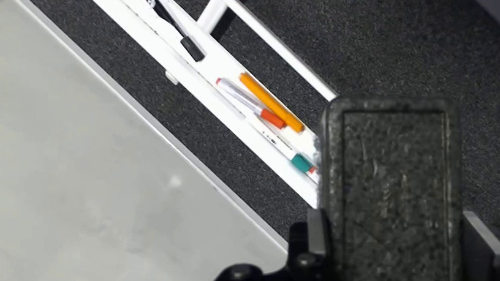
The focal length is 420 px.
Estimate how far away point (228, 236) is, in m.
0.474
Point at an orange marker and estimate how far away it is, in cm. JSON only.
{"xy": [276, 107], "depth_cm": 69.6}
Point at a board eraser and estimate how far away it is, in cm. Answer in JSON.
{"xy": [390, 138], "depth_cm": 15.8}
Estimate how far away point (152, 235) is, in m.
0.403
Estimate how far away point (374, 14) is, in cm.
134.4
